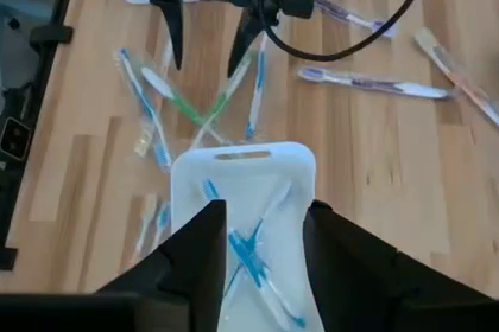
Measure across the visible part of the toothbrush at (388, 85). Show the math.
Real size ≈ 18.3 cm
Endpoints: (298, 71), (451, 96)
Apparent size = √((451 − 298)² + (96 − 71)²) = 155 px
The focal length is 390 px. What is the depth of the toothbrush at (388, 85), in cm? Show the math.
Distance = focal length × real size ÷ apparent size = 390 × 18.3 ÷ 155 = 46.0 cm
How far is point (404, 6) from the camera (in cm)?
50.1
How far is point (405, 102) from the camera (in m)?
0.462
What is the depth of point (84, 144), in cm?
47.9
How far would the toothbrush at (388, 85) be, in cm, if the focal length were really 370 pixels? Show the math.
Distance = focal length × real size ÷ apparent size = 370 × 18.3 ÷ 155 = 43.7 cm
